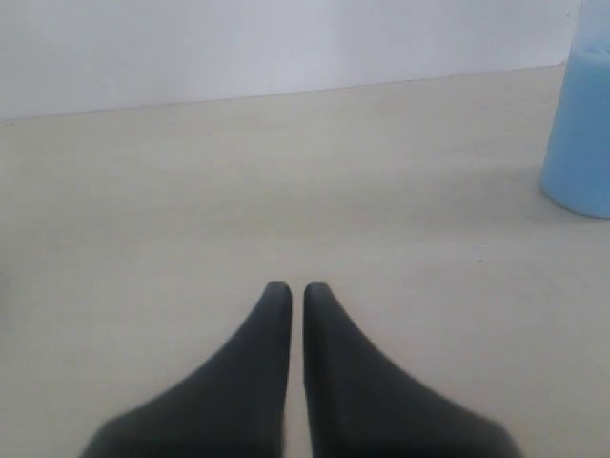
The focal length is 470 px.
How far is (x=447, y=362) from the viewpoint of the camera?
28.5 cm

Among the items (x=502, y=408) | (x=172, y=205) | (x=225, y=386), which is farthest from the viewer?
(x=172, y=205)

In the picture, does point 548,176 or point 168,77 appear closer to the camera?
point 548,176

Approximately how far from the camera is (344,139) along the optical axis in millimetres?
526

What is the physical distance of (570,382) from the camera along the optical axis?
0.268 meters

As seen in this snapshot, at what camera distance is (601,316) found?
0.987ft

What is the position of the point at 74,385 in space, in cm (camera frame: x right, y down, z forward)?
(-14.5, 11.3, 30.2)

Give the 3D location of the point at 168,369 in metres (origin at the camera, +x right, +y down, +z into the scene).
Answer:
(-0.086, 0.104, 0.303)

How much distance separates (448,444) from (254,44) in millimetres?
603

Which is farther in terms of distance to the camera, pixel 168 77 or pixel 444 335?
pixel 168 77

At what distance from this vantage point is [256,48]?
23.85 inches

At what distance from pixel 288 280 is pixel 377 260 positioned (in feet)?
0.231

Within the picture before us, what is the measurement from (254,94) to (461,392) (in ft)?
1.589

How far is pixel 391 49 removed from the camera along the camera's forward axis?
0.612m

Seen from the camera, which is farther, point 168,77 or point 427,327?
point 168,77

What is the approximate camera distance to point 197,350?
312mm

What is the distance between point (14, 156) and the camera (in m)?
0.576

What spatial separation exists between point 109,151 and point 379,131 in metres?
0.320

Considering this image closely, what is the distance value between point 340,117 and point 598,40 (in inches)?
11.64

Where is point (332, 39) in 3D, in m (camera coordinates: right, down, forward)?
(0.037, -0.215, 0.601)

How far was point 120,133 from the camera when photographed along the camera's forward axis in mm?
599

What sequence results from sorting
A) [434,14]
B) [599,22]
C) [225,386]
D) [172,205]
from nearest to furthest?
1. [225,386]
2. [599,22]
3. [172,205]
4. [434,14]

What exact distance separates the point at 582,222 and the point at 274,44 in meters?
0.410
